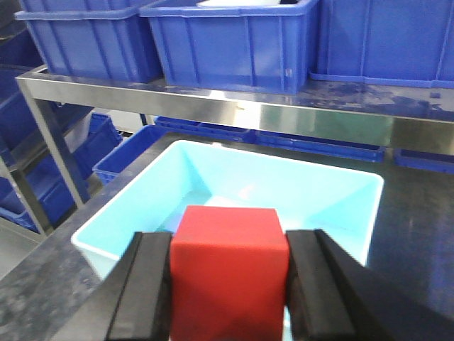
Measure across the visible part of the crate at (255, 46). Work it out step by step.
True span ≈ 33.2 cm
Edges: (157, 46), (316, 46)
Span in pixels = 316 - 157 = 159 px
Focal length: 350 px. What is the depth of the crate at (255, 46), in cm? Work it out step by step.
Depth = focal length · true span / span in pixels = 350 · 33.2 / 159 = 73.1 cm
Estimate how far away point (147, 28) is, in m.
0.801
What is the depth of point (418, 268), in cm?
43.6
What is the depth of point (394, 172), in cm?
59.5
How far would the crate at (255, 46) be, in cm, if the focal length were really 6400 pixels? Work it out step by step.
Depth = focal length · true span / span in pixels = 6400 · 33.2 / 159 = 1336.4 cm
